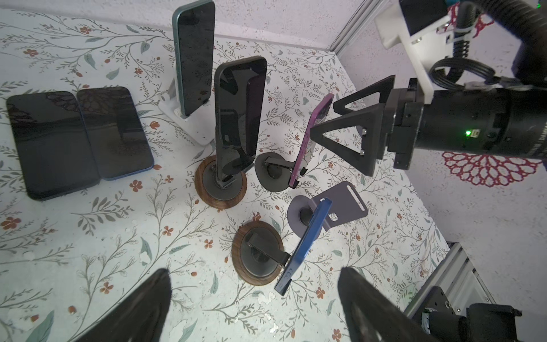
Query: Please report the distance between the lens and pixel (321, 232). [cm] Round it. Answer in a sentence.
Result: The range from the camera to pixel (321, 232) is 39 cm.
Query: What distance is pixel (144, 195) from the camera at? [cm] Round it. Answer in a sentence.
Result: The camera sees pixel (144, 195) at a depth of 29 cm.
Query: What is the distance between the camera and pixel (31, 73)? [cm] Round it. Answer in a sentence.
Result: From the look of it, pixel (31, 73) is 29 cm from the camera.
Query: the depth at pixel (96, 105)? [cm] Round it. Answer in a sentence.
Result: From the look of it, pixel (96, 105) is 30 cm from the camera.
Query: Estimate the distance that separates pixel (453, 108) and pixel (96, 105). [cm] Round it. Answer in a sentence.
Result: The vector from pixel (453, 108) to pixel (96, 105) has a length of 45 cm.
